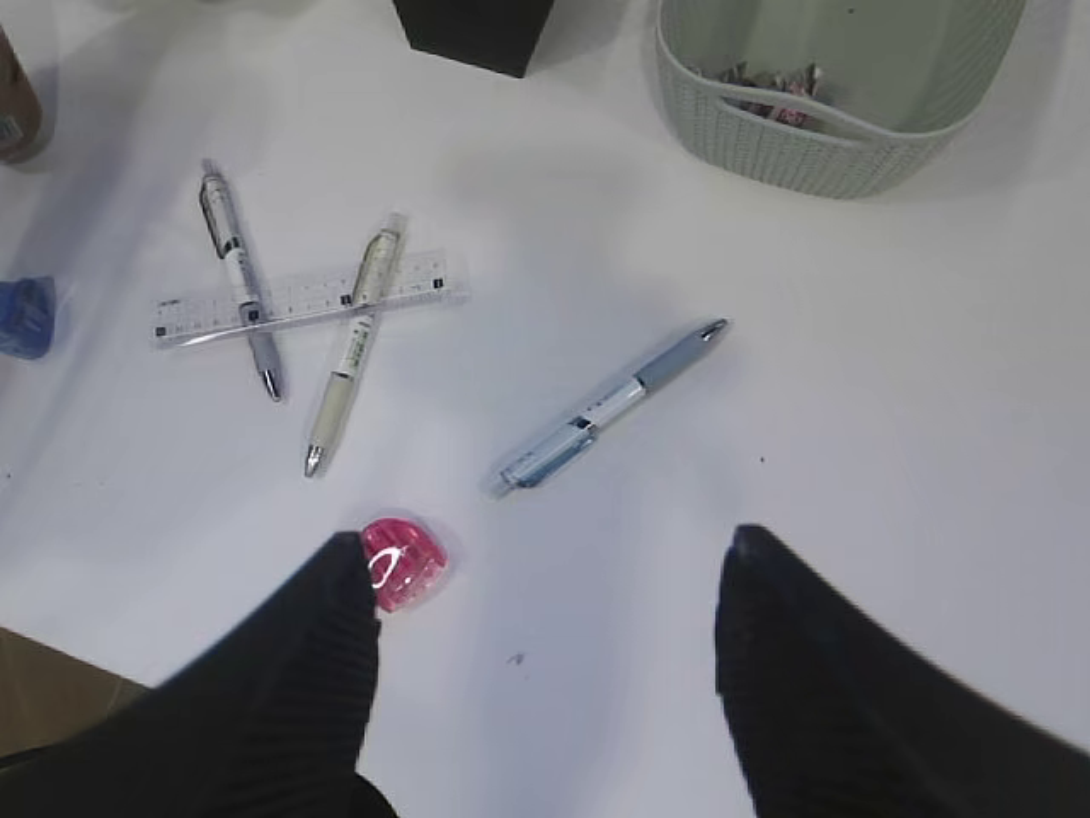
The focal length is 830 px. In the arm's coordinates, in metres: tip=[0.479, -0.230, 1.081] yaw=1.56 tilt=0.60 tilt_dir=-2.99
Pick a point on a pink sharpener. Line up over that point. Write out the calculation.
Pink sharpener: pixel (406, 561)
Going straight down, the gripper lands at: (594, 524)
Gap right in the image ≈ -0.090 m
Gap up in the image ≈ -0.016 m
Image right, in the arm's axes = (cos(yaw), sin(yaw)) = (cos(1.56), sin(1.56)) = (0.011, 1.000)
Image up, in the arm's axes = (-sin(yaw), cos(yaw)) = (-1.000, 0.011)
Move = gap right × image right + gap up × image up = -0.090 × (0.011, 1.000) + (-0.016) × (-1.000, 0.011) = (0.015, -0.090) m
Target = tip + move = (0.479, -0.230) + (0.015, -0.090) = (0.494, -0.320) m
Length of the move = √(0.015² + (-0.090)²) = 0.091 m
Lined up already (within 0.02 m)? 0.091 ≥ 0.02, so no
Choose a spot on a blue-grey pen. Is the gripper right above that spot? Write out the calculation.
Blue-grey pen: pixel (576, 435)
Going straight down, the gripper lands at: (594, 524)
Gap right in the image ≈ -0.008 m
Gap up in the image ≈ 0.044 m
Image right, in the arm's axes = (cos(yaw), sin(yaw)) = (cos(1.56), sin(1.56)) = (0.011, 1.000)
Image up, in the arm's axes = (-sin(yaw), cos(yaw)) = (-1.000, 0.011)
Move = gap right × image right + gap up × image up = -0.008 × (0.011, 1.000) + 0.044 × (-1.000, 0.011) = (-0.044, -0.008) m
Target = tip + move = (0.479, -0.230) + (-0.044, -0.008) = (0.435, -0.238) m
Length of the move = √((-0.044)² + (-0.008)²) = 0.045 m
Lined up (within 0.02 m)? 0.045 ≥ 0.02, so no
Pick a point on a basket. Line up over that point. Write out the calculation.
Basket: pixel (910, 69)
Going straight down, the gripper lands at: (594, 524)
Gap right in the image ≈ 0.173 m
Gap up in the image ≈ 0.242 m
Image right, in the arm's axes = (cos(yaw), sin(yaw)) = (cos(1.56), sin(1.56)) = (0.011, 1.000)
Image up, in the arm's axes = (-sin(yaw), cos(yaw)) = (-1.000, 0.011)
Move = gap right × image right + gap up × image up = 0.173 × (0.011, 1.000) + 0.242 × (-1.000, 0.011) = (-0.240, 0.176) m
Target = tip + move = (0.479, -0.230) + (-0.240, 0.176) = (0.239, -0.054) m
Length of the move = √((-0.240)² + 0.176²) = 0.298 m
Lined up already (within 0.02 m)? 0.298 ≥ 0.02, so no
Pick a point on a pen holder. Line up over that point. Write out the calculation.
Pen holder: pixel (494, 34)
Going straight down, the gripper lands at: (594, 524)
Gap right in the image ≈ -0.050 m
Gap up in the image ≈ 0.261 m
Image right, in the arm's axes = (cos(yaw), sin(yaw)) = (cos(1.56), sin(1.56)) = (0.011, 1.000)
Image up, in the arm's axes = (-sin(yaw), cos(yaw)) = (-1.000, 0.011)
Move = gap right × image right + gap up × image up = -0.050 × (0.011, 1.000) + 0.261 × (-1.000, 0.011) = (-0.262, -0.047) m
Target = tip + move = (0.479, -0.230) + (-0.262, -0.047) = (0.217, -0.277) m
Length of the move = √((-0.262)² + (-0.047)²) = 0.266 m
Lined up already (within 0.02 m)? 0.266 ≥ 0.02, so no
